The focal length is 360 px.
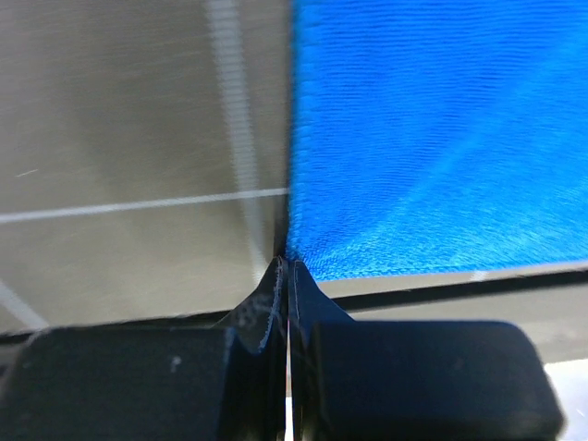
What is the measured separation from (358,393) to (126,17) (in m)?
0.089

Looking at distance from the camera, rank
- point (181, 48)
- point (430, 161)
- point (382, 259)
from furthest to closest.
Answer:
point (382, 259), point (430, 161), point (181, 48)

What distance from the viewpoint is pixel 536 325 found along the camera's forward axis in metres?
0.219

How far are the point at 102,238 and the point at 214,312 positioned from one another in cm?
6.5

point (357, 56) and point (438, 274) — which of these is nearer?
point (357, 56)

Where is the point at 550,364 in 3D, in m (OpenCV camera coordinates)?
(0.196, 0.110, 0.272)

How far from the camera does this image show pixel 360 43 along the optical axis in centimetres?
9.0

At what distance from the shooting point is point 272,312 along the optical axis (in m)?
0.089

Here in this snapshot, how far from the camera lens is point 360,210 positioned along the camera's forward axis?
0.132 metres

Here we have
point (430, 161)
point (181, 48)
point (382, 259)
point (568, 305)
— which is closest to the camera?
point (181, 48)

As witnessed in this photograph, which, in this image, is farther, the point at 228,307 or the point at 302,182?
the point at 228,307

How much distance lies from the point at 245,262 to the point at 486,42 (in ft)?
0.358

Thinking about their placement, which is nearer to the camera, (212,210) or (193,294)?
(212,210)

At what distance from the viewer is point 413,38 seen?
0.090 m

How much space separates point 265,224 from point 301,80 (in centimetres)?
5.5

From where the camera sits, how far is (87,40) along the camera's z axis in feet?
0.273

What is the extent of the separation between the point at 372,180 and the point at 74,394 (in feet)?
0.349

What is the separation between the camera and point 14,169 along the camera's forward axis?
10.6 centimetres

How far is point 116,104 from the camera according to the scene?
0.311ft

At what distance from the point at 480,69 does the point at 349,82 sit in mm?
36

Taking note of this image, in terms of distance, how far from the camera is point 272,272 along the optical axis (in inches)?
4.97

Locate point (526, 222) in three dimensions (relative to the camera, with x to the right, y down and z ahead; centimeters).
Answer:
(9.4, 0.1, 14.6)

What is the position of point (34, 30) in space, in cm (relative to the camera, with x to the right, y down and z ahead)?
(-5.8, -4.2, 8.0)
